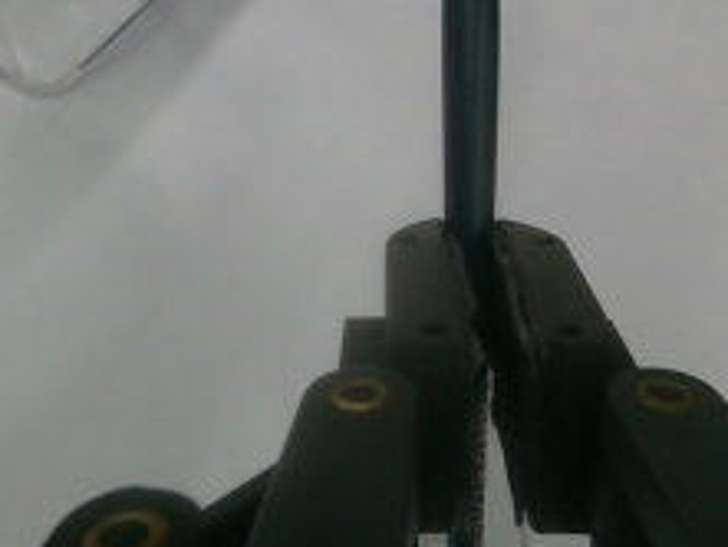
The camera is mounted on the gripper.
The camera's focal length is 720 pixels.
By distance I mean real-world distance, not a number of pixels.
<question>how far between point (x=680, y=294) and point (x=700, y=324)</question>
<answer>The distance is about 0.9 cm.</answer>
<question>Depth of point (x=393, y=176) from the viewer?</question>
<answer>18.3 cm, roughly.</answer>
<question>What's the z-distance of point (x=700, y=324) from the camera?</question>
<answer>The depth is 18.1 cm.</answer>
<question>Length of the straight line joining point (x=130, y=21) and point (x=284, y=196)?</question>
<answer>It comes to 6.5 cm.</answer>
<question>what depth is point (x=130, y=21) at</question>
<answer>18.8 cm from the camera.</answer>
<question>Report the depth value at point (x=28, y=433).</question>
<answer>I'd estimate 14.6 cm.</answer>
<question>Point (x=284, y=196) or point (x=77, y=377), which one's closer?</question>
<answer>Point (x=77, y=377), by the look of it.</answer>
<question>Depth of point (x=680, y=294) from the viewer?</question>
<answer>18.3 cm or so.</answer>
